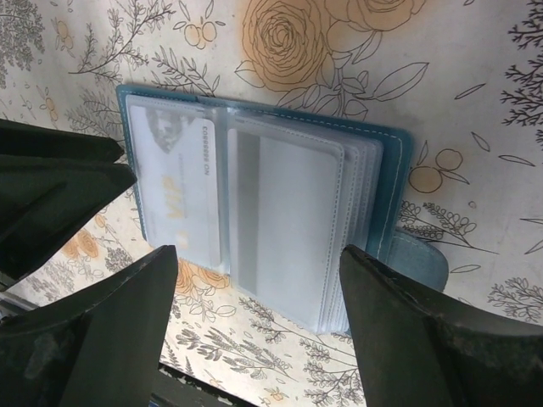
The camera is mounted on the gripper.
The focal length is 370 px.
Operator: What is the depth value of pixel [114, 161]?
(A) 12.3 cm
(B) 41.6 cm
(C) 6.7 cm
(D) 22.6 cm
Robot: D
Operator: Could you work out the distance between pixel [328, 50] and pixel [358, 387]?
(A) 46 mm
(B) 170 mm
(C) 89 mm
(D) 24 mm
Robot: B
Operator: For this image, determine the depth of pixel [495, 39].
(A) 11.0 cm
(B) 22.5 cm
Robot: A
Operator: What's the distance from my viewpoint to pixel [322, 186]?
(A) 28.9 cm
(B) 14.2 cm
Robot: B
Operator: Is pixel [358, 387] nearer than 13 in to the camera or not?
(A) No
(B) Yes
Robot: B
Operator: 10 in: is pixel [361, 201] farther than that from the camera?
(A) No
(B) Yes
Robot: A
